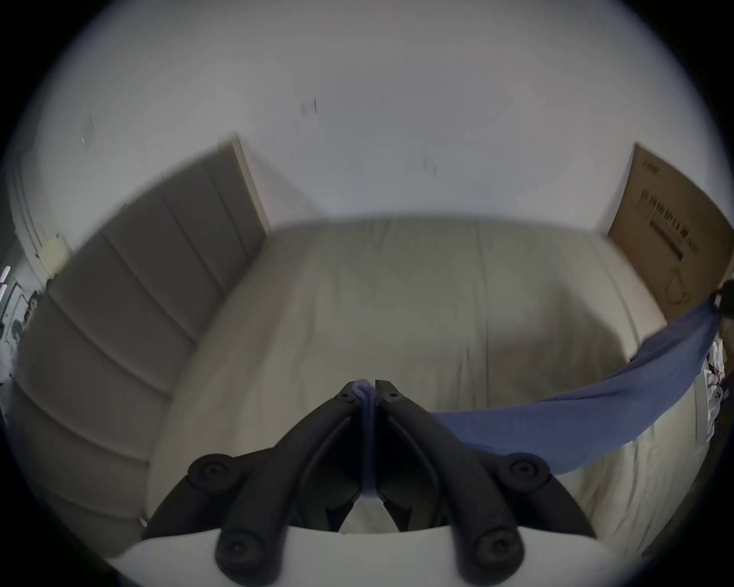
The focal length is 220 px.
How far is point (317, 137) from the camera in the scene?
526 millimetres

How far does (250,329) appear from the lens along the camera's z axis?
0.400m

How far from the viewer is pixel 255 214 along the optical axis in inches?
25.79

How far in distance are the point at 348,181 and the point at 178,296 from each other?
57.8cm

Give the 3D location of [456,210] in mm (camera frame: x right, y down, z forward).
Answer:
(295, -280, 650)

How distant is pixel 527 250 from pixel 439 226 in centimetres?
26.3

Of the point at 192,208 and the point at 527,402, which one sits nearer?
the point at 527,402

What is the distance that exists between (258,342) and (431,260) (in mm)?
407

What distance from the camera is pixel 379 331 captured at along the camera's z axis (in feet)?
1.206

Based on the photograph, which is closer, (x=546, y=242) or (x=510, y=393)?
(x=510, y=393)

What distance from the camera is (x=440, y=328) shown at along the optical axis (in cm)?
35.7

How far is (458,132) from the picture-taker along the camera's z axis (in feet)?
1.556

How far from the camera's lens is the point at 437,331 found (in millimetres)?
354

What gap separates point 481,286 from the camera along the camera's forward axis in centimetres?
41.3

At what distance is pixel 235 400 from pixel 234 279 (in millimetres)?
354

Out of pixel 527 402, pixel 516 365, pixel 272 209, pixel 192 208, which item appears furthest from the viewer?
pixel 272 209

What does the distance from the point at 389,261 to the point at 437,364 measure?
26.4cm

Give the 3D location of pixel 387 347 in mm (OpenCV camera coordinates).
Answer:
(32, 86, 344)

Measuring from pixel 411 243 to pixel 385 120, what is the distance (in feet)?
1.194

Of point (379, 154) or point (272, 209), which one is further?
point (272, 209)

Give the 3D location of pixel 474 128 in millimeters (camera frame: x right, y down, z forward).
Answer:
(308, -476, 454)

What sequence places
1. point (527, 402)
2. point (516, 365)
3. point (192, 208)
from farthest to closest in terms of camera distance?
1. point (192, 208)
2. point (516, 365)
3. point (527, 402)

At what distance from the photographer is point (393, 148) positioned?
21.29 inches
